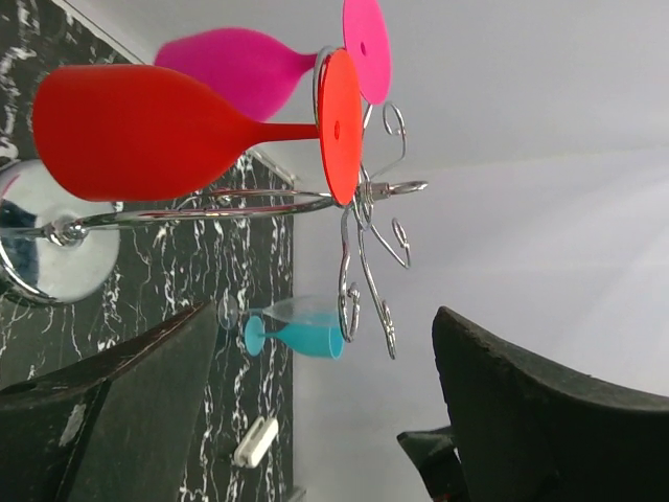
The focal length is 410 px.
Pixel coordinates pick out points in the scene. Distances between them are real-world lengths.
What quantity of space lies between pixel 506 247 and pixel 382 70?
2.303 ft

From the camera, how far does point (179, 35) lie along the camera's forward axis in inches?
20.79

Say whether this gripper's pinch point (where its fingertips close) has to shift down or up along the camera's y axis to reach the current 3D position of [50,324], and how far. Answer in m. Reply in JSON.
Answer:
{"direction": "down", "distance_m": 0.051}

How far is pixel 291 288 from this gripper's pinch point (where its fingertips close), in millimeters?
824

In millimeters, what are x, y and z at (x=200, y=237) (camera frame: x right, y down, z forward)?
(-199, -25, 642)

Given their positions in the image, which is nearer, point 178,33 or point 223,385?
point 178,33

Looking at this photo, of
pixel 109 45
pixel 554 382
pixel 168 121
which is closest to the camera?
pixel 554 382

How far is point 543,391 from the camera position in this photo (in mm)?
70

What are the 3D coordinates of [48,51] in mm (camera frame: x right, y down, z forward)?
(-286, -207, 416)

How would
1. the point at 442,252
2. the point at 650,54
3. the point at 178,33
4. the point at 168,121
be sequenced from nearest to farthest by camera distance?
the point at 168,121 → the point at 178,33 → the point at 650,54 → the point at 442,252

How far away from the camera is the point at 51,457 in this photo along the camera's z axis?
0.199ft

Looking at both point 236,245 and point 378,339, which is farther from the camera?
point 378,339

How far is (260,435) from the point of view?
720 millimetres

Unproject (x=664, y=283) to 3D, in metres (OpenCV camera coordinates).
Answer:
(0.638, 0.057, 0.764)

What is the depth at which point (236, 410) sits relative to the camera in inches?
27.77

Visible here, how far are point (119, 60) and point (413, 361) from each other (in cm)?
76.9

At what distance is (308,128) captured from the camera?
8.23 inches

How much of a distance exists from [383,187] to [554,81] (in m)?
0.52

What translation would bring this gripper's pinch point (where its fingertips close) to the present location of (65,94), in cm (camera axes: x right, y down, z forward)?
(-13.6, -10.3, 6.5)

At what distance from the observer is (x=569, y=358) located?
0.79 meters

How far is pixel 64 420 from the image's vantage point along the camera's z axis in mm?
63

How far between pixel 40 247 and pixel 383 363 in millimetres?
727

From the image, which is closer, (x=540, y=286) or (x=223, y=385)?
(x=223, y=385)

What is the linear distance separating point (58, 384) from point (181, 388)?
0.137 feet

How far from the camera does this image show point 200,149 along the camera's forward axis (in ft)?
0.71

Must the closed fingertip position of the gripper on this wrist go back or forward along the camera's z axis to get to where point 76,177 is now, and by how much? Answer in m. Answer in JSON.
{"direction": "forward", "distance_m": 0.081}

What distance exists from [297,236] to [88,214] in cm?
62.2
